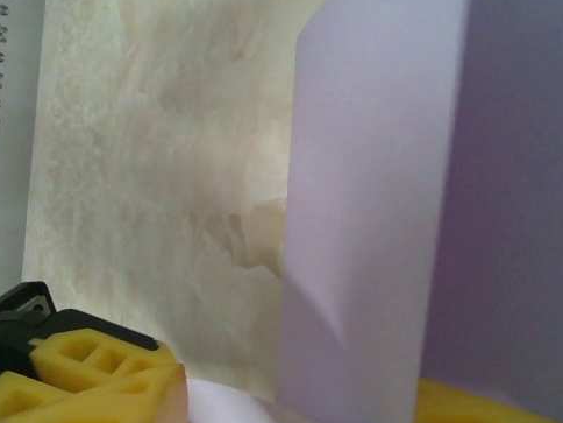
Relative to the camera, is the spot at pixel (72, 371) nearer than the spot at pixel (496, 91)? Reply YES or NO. NO
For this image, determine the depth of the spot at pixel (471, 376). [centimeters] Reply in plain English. It's roughly 10.4 cm from the lens.
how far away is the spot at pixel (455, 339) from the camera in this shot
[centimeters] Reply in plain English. It's roughly 10.8 cm from the lens.
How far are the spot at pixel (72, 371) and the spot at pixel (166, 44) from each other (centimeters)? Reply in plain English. Approximately 18.3 cm.
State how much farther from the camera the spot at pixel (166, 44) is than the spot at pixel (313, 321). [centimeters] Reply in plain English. By about 10.7 cm.
